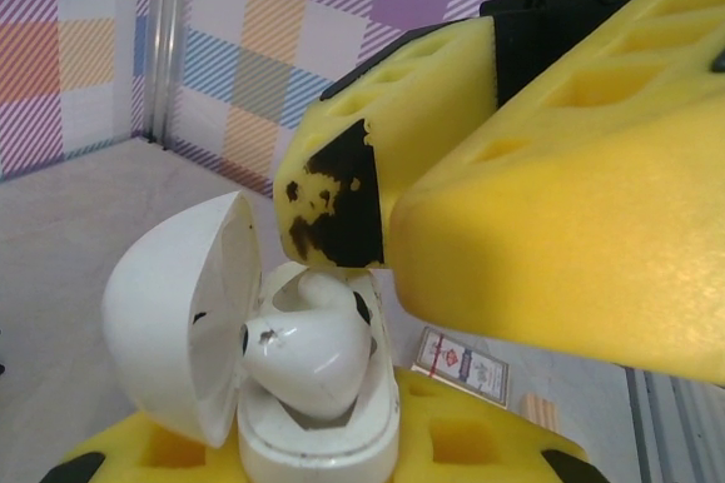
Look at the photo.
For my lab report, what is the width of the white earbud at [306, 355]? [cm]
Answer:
Probably around 1.3cm.
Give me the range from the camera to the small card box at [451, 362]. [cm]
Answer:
46.0cm from the camera.
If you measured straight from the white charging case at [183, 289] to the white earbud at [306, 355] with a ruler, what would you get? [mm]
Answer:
About 16mm.
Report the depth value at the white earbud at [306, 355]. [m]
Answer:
0.054m from the camera.
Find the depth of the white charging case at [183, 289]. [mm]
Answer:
Close to 56mm.
